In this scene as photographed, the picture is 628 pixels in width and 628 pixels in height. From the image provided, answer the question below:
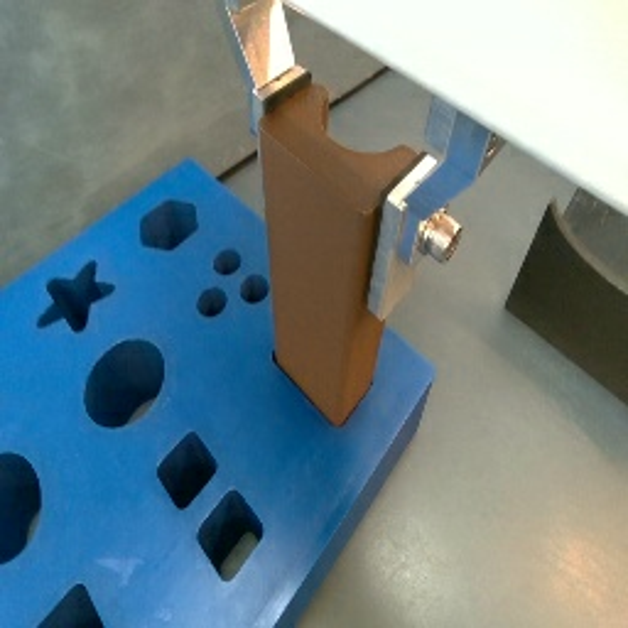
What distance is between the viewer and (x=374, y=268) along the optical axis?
0.417 ft

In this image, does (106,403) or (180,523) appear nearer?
(180,523)

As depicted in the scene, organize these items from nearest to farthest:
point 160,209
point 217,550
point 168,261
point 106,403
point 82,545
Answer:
point 82,545 < point 217,550 < point 106,403 < point 168,261 < point 160,209

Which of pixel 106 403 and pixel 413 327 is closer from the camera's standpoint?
pixel 106 403

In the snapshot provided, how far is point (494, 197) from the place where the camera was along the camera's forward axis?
35.4cm

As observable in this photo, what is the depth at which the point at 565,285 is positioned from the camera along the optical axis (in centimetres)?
24.6

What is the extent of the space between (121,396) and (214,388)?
0.245ft

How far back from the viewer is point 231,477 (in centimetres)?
18.1

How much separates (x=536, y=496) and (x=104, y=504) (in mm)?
232

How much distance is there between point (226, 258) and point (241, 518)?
0.410 feet

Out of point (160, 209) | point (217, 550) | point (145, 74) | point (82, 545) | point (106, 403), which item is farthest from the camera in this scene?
point (145, 74)

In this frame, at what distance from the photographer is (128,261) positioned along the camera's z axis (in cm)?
25.2

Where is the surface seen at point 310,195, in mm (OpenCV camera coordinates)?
(1, -29, 124)

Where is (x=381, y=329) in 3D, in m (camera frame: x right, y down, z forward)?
(0.033, 0.004, 0.170)

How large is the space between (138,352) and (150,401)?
36 millimetres

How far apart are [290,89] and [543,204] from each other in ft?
1.003

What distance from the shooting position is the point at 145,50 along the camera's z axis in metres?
0.332

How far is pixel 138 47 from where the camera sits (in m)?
0.329

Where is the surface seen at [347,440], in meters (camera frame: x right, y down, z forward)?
(0.020, 0.046, 0.190)

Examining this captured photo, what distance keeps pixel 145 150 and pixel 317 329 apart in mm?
253

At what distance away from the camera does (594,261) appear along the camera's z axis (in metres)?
0.230

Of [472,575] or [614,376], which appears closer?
[472,575]

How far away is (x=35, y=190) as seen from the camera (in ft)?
0.965
